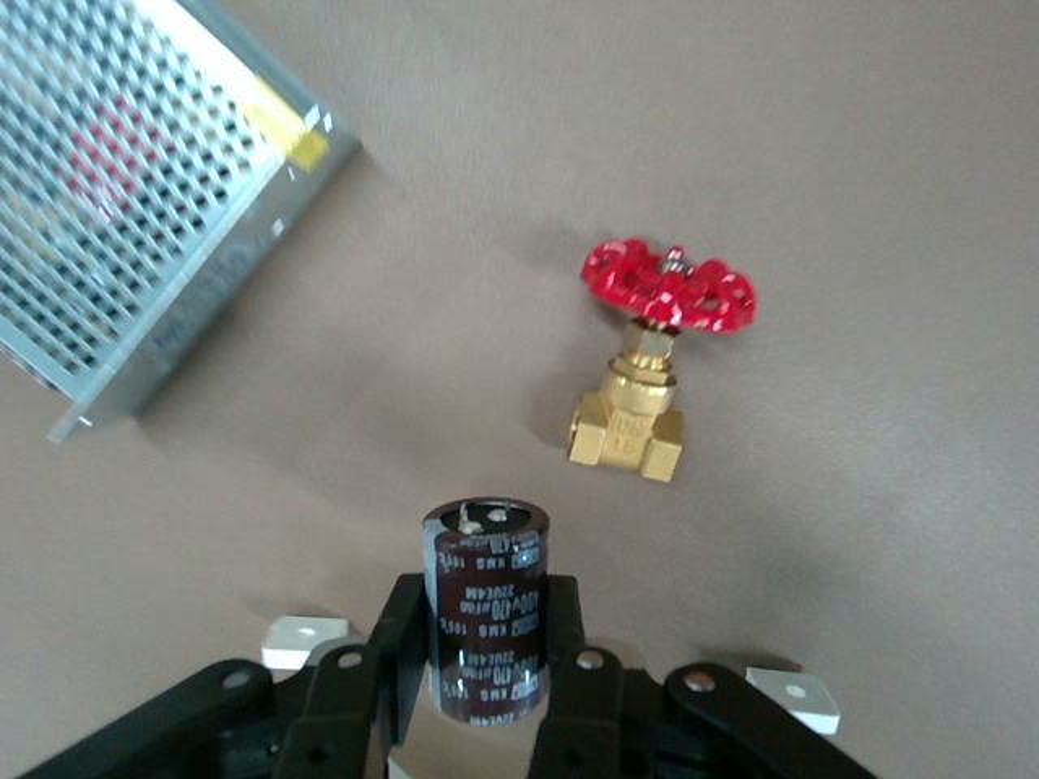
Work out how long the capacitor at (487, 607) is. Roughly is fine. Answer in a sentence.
I make the capacitor at (487, 607) about 5 cm.
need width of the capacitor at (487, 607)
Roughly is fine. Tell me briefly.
About 3 cm.
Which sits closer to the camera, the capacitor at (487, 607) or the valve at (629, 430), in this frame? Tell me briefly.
the capacitor
